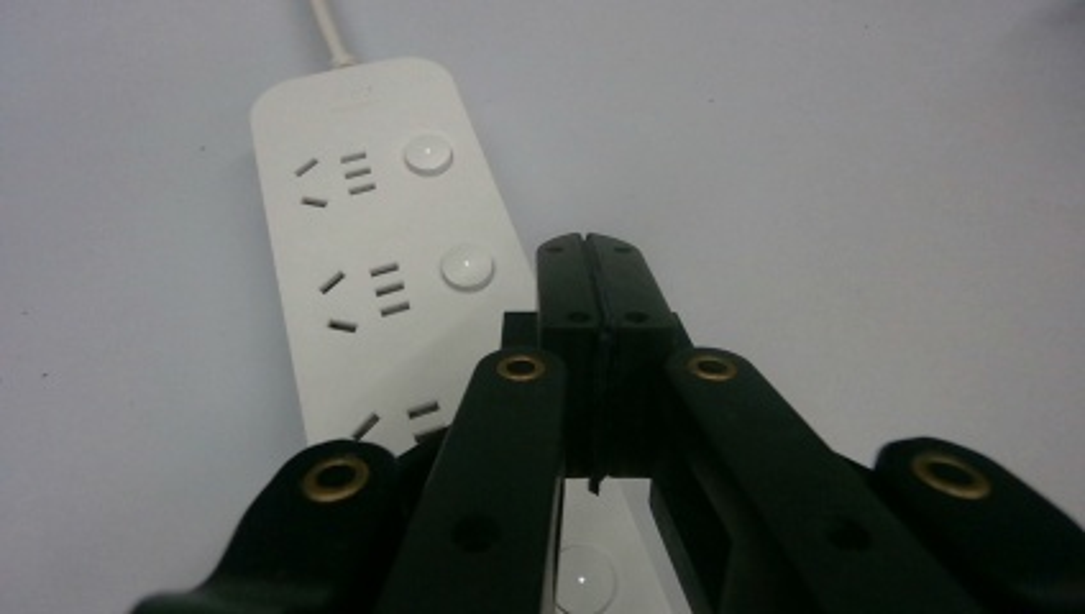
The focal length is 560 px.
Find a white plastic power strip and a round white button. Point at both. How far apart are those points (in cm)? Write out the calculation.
White plastic power strip: at (400, 262), depth ≈ 15.5 cm
Round white button: at (469, 262), depth ≈ 15.4 cm
Offset in the image plane ≈ 1.9 cm
Depth offset = 15.5 − 15.4 = 0.1 cm
Straight-line distance = √(offset in the image plane² + depth offset²) = √(1.9² + 0.1²) = 1.9 cm
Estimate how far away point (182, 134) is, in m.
0.211
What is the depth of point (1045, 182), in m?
0.229
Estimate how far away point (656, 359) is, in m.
0.084
